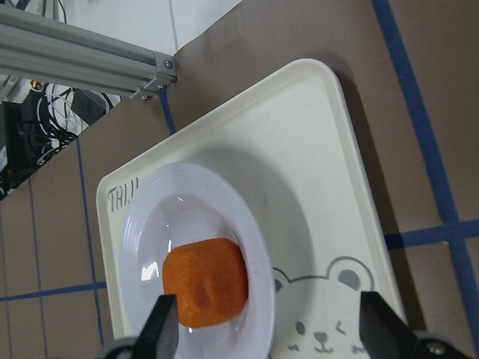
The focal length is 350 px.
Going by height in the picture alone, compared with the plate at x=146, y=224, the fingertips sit lower.
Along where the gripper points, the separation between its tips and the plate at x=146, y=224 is 223 mm.
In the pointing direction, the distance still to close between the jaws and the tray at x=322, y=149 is 116 mm.
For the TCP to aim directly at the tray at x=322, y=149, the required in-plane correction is 51 mm right and 68 mm up.
